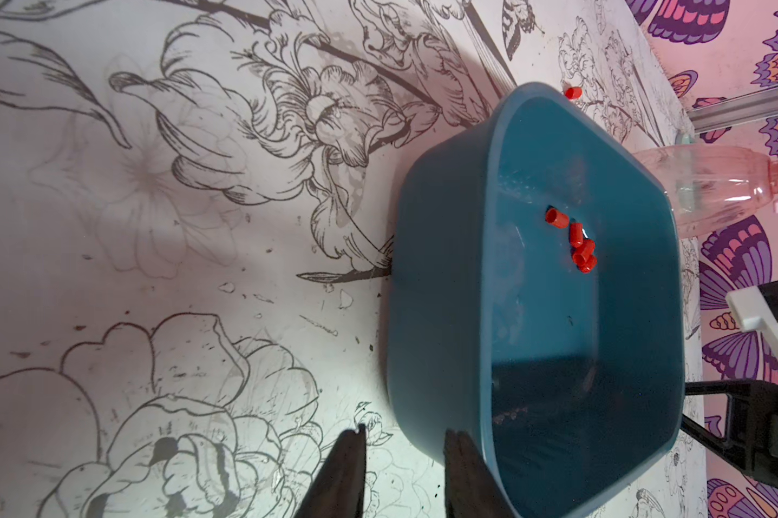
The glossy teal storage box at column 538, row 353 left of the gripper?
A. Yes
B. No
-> B
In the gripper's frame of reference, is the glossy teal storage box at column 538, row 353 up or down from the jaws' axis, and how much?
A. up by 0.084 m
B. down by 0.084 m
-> B
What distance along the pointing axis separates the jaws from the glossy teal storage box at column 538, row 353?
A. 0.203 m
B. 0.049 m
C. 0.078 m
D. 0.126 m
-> D
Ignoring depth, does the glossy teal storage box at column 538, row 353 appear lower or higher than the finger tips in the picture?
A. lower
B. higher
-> B
